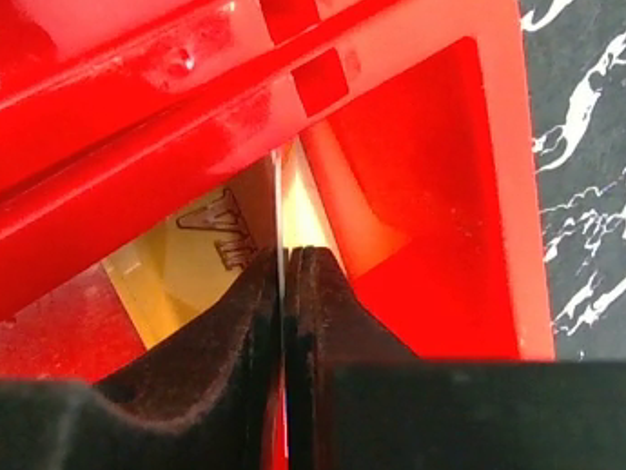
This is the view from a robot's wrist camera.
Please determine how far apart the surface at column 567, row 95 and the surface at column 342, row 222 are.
approx 101 mm

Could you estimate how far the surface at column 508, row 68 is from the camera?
It's about 106 mm away.

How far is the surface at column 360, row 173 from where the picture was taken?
About 175 mm from the camera.

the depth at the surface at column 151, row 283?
It's roughly 175 mm from the lens.

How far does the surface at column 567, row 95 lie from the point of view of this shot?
Its depth is about 239 mm.

